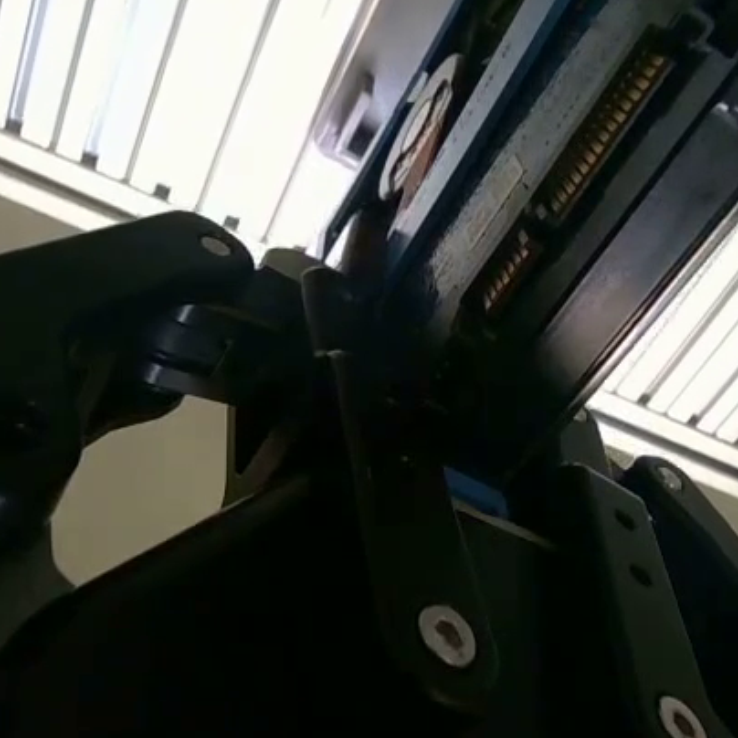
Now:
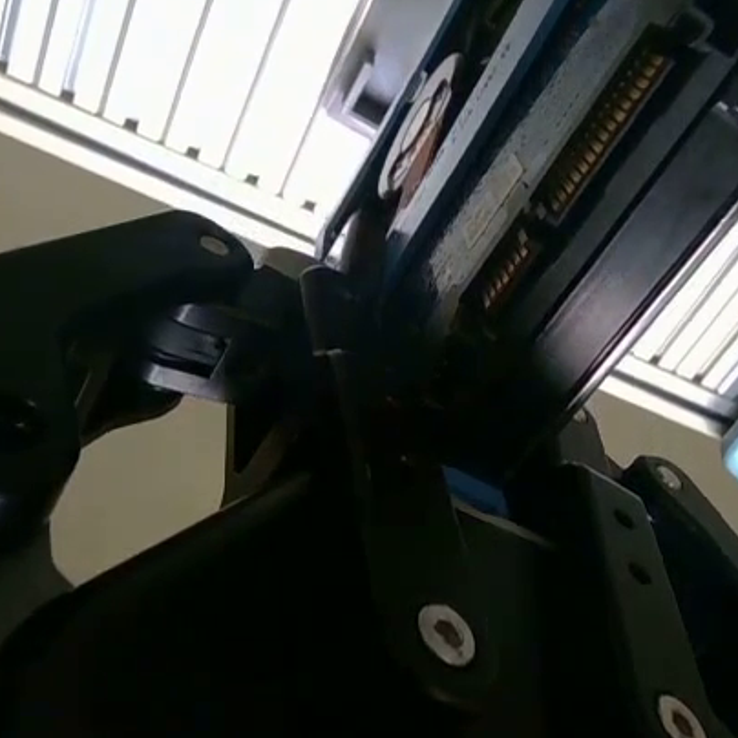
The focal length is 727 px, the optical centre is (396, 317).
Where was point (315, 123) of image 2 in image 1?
[304, 159]
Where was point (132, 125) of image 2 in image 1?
[91, 160]
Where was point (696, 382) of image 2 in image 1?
out of view
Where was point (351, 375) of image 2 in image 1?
on the gripper
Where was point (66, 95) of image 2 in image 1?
[15, 127]
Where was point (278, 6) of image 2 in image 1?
[259, 24]
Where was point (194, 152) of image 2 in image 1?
[164, 191]
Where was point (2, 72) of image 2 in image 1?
out of view
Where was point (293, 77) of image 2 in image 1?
[277, 107]
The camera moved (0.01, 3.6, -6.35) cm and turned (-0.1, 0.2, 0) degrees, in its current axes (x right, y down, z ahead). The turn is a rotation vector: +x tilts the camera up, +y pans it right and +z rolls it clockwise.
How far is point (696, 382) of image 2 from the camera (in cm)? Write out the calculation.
Match in image 1: out of view, so can't triangulate
Depth by eye ~ 54.1 cm
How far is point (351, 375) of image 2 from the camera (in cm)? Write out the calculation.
Match in image 1: it moves with the camera, so can't triangulate
Depth by eye ~ 9.8 cm
